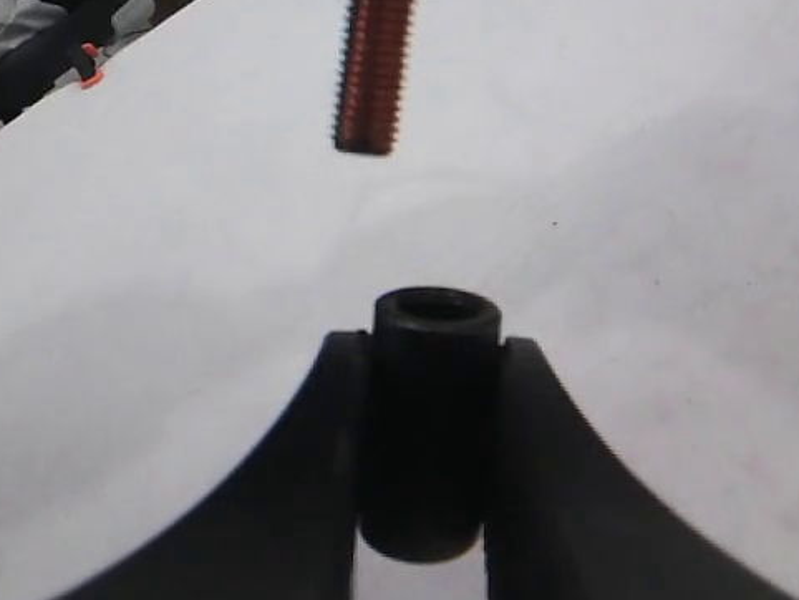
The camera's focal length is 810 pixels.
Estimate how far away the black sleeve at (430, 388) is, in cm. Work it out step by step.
True size ~ 3.7 cm
Edge pixels: (422, 563), (435, 286)
Size in pixels = sqrt((435 - 422)**2 + (563 - 286)**2) = 277 px
Depth = focal length * true size / size in pixels = 810 * 3.7 / 277 = 10.8 cm
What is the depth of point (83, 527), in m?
0.327
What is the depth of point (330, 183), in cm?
41.1
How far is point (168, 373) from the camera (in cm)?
36.6
